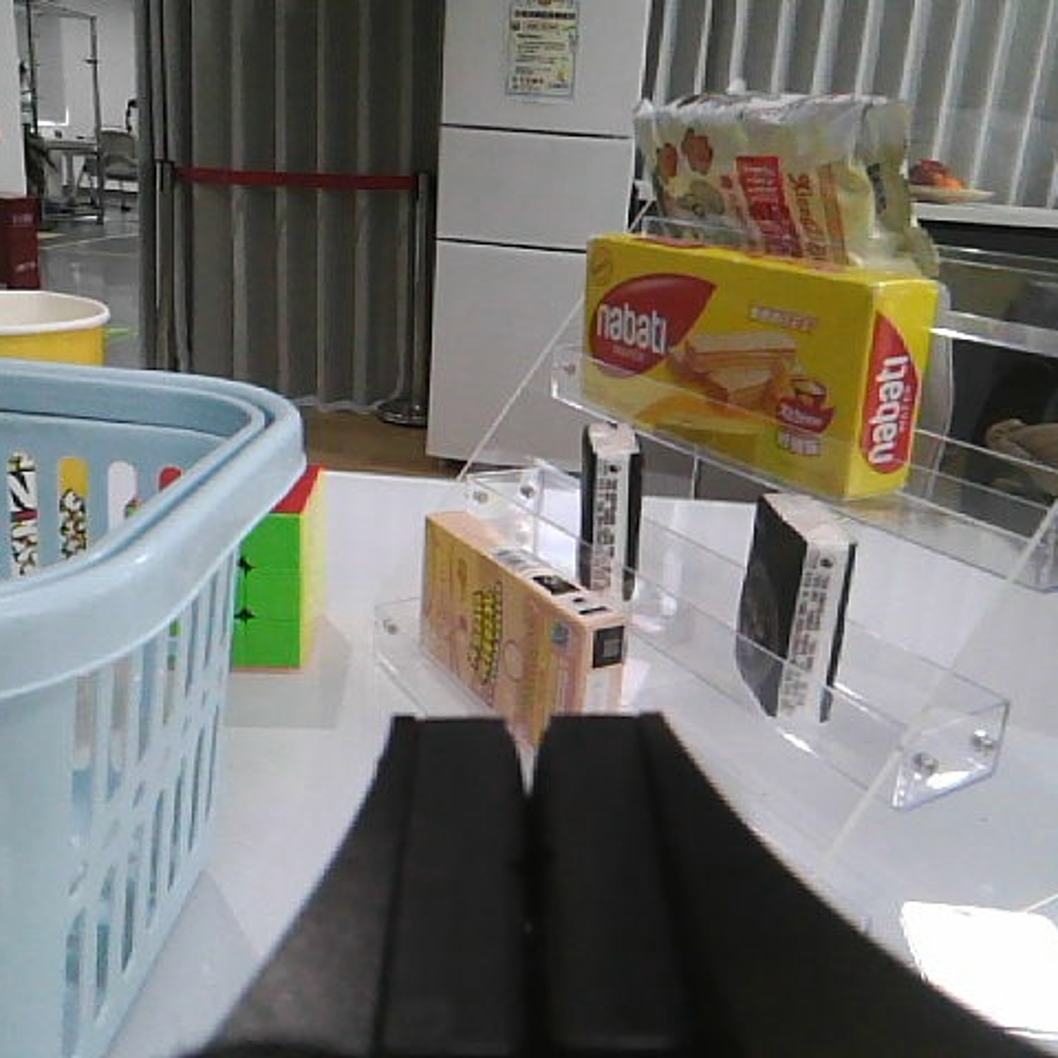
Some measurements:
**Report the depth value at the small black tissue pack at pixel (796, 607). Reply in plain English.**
About 408mm from the camera.

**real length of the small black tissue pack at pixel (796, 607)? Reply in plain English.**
It's about 86mm long.

